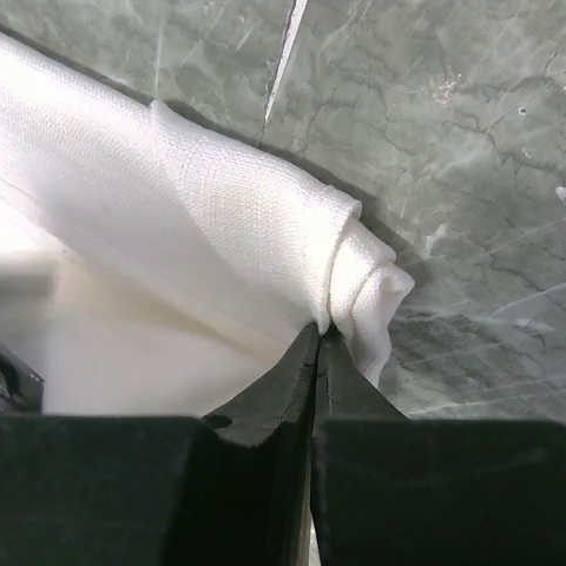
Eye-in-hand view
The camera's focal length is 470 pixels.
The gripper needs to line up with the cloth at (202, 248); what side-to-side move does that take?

Left by 0.037 m.

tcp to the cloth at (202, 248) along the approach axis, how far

~0.019 m.

